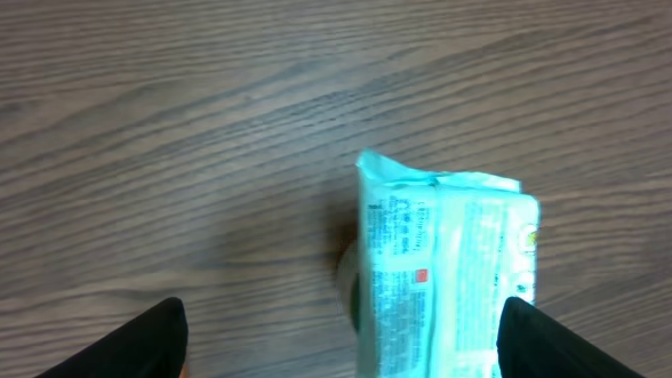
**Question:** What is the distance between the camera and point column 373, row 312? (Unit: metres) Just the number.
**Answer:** 0.144

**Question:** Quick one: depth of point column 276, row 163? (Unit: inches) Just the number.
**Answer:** 9.6

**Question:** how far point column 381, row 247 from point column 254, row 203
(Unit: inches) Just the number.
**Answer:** 4.8

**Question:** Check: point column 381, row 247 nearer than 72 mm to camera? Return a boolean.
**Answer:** false

